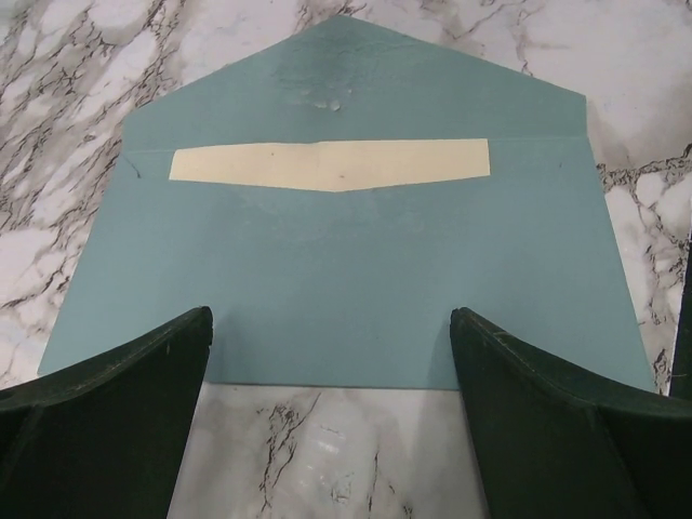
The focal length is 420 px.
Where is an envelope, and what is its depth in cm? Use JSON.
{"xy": [332, 283], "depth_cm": 16.5}
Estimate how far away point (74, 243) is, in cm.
18.8
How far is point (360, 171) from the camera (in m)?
0.187
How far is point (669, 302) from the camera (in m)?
0.150
